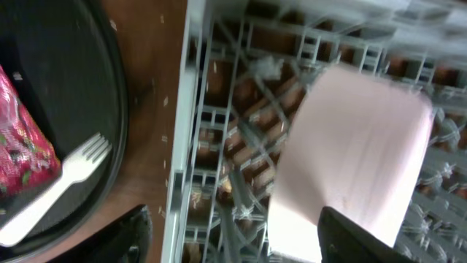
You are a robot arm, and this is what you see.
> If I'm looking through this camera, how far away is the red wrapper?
Around 23.0 centimetres.
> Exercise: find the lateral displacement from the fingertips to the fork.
Left by 15.1 centimetres.
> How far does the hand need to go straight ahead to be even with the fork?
Around 12.9 centimetres.
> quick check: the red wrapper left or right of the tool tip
Left.
